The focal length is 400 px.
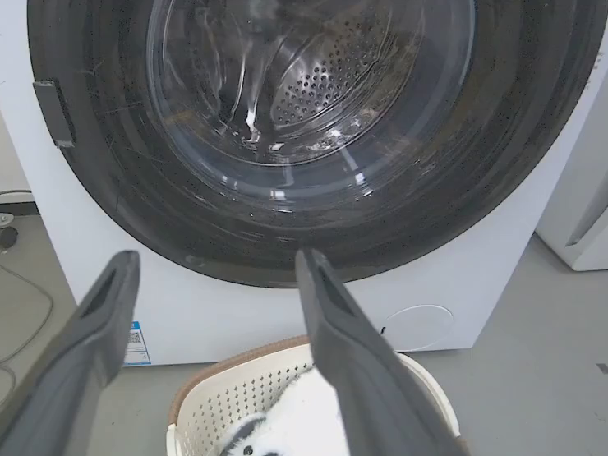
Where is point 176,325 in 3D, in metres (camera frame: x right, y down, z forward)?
(-0.189, 0.146, 0.571)

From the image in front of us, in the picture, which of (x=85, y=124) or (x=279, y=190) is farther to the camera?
(x=279, y=190)

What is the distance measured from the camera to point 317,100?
459 mm

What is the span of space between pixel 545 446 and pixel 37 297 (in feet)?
3.071

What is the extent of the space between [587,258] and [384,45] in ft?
2.311

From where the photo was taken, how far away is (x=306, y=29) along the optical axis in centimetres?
41.1

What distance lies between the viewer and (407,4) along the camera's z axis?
0.402 m

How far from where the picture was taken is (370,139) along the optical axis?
0.482 meters

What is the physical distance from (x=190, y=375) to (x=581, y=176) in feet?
2.714

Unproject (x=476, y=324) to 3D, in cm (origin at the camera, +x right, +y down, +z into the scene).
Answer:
(26.1, 15.0, 67.1)

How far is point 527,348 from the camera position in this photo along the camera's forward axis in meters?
0.758

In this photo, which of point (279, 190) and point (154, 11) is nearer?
point (154, 11)

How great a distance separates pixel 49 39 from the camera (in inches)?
12.00

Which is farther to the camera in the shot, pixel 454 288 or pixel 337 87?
pixel 454 288

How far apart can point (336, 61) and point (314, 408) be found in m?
0.400

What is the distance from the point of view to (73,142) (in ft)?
1.150

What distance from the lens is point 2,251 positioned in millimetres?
886
